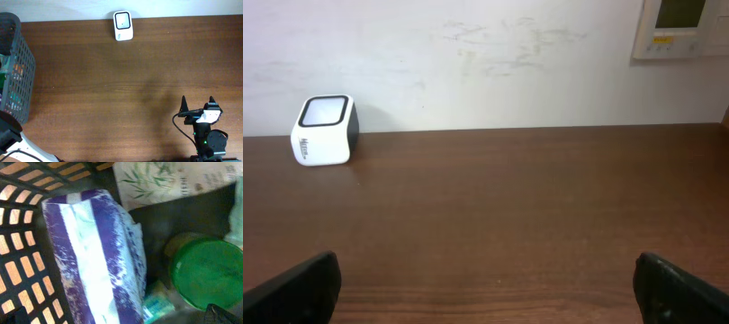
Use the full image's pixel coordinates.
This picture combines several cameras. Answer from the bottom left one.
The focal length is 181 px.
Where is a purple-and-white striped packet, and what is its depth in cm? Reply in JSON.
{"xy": [98, 273], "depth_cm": 13.3}
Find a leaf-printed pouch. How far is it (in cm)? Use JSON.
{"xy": [184, 176], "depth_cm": 18.1}
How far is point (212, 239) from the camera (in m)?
0.161
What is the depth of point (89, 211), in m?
0.126
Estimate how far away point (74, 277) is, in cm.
13.7
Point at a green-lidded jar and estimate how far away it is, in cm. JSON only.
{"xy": [211, 274], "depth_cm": 16.0}
